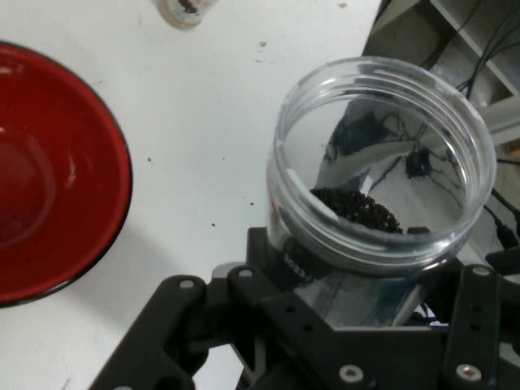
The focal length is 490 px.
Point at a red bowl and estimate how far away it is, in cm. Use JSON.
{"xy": [48, 171], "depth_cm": 33.4}
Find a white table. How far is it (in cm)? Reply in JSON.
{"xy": [203, 121], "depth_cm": 42.2}
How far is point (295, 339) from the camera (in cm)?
10.5
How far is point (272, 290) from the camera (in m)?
0.13
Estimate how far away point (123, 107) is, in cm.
38.6
